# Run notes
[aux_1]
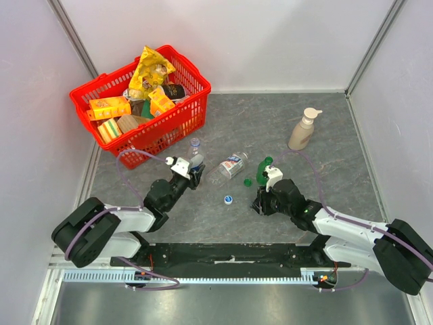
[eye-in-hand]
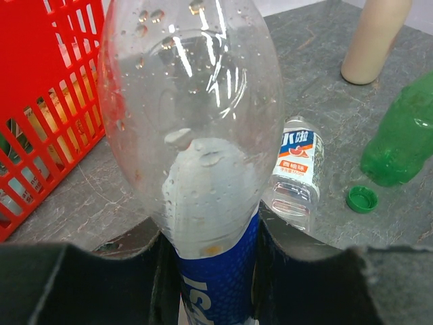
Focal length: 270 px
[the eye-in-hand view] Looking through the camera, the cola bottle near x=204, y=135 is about 0.06m away.
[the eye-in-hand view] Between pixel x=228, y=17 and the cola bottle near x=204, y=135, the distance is 0.03m.
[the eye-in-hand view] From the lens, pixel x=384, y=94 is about 0.43m away.
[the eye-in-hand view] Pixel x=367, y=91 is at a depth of 0.43m.
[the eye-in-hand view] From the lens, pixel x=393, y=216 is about 0.28m away.
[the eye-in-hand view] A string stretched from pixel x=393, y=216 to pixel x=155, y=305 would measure 0.29m.
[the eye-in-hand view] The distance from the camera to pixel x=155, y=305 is 0.08m.
